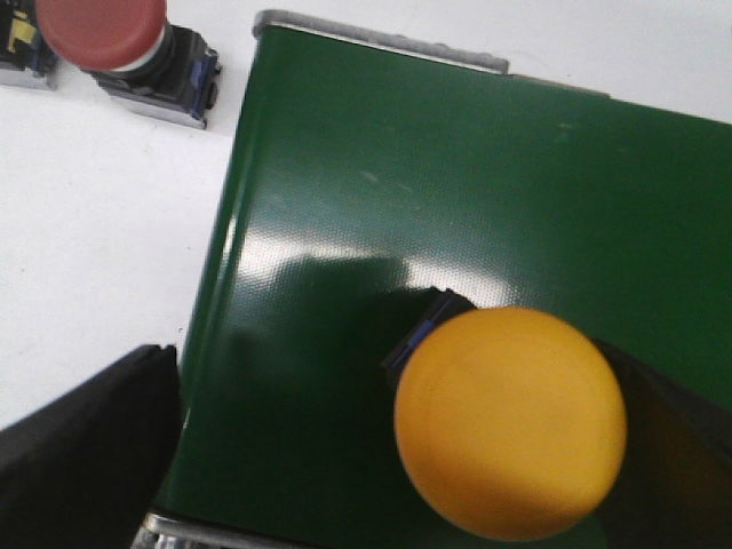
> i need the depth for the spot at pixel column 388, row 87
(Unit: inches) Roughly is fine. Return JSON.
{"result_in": 7}
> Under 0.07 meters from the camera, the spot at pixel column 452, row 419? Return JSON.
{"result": false}
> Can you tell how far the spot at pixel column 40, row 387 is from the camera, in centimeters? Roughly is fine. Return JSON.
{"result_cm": 23}
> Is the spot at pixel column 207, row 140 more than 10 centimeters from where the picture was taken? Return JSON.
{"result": true}
